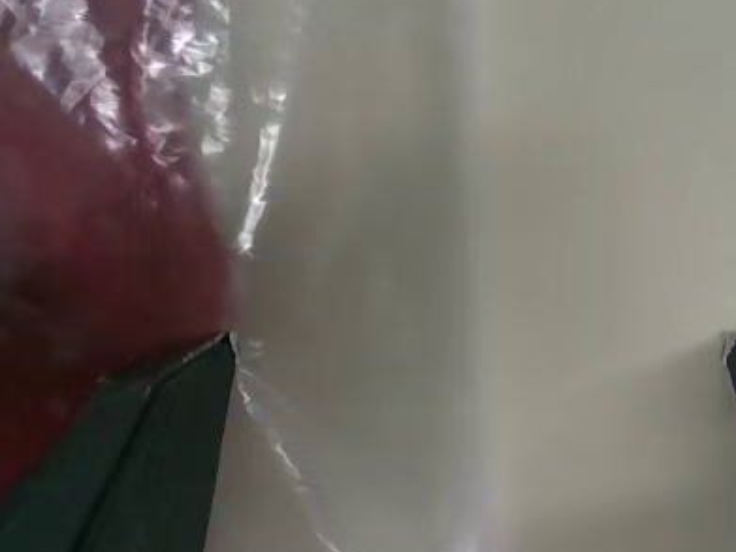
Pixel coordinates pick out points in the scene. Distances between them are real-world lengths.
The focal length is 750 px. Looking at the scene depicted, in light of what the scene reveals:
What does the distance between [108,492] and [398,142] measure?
57mm

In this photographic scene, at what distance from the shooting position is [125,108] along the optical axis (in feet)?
0.322

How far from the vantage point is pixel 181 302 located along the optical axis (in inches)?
3.99

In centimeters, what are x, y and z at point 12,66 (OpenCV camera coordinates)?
(-4.6, -2.7, 10.1)

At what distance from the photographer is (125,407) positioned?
7.5 cm

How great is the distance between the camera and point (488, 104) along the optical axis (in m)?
0.098

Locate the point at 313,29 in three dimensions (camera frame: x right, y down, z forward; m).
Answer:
(-0.007, -0.032, 0.099)

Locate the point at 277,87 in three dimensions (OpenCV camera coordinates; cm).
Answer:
(-1.1, -2.4, 9.9)

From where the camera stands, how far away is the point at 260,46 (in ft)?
0.325

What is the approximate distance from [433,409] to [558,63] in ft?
0.161

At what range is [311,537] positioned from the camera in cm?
10.3

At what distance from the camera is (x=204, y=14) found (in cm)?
9.9

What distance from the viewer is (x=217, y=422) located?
0.087 meters

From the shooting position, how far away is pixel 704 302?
101mm

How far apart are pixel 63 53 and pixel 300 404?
0.180 feet

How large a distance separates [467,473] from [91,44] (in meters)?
0.075

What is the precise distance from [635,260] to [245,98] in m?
0.056
